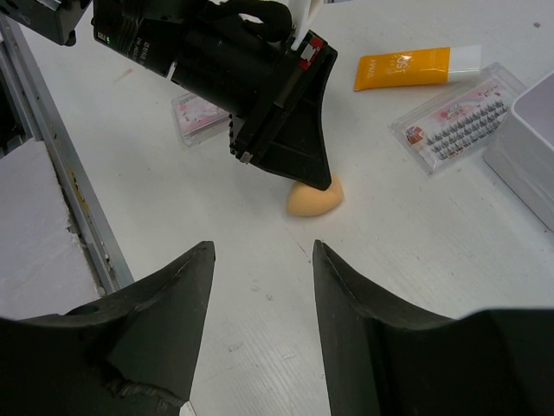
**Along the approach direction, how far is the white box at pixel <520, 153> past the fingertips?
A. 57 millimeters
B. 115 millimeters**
B.

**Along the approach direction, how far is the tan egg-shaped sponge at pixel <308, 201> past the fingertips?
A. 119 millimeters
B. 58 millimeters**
A.

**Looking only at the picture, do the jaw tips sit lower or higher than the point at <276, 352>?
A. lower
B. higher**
B.

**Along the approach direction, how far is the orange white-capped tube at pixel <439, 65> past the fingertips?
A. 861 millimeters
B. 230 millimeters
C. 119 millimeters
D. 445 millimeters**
B.

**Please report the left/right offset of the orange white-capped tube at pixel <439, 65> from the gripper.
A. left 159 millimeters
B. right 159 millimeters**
B.

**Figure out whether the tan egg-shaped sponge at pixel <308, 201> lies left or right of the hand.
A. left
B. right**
B.

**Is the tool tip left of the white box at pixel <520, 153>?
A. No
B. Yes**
B.

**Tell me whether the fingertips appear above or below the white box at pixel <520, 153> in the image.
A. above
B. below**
B.

